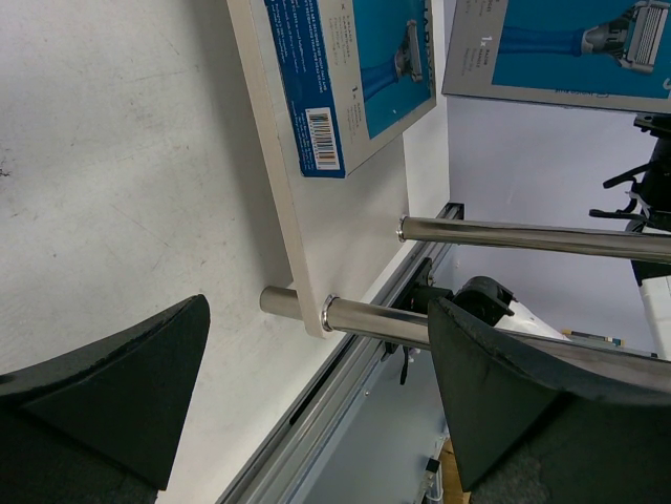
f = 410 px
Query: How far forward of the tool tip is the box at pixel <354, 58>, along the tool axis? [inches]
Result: 6.7 in
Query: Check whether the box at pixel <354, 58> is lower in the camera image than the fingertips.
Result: No
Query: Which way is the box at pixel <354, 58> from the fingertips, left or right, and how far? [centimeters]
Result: Right: 1.5 cm
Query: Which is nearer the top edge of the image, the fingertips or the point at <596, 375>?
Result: The fingertips
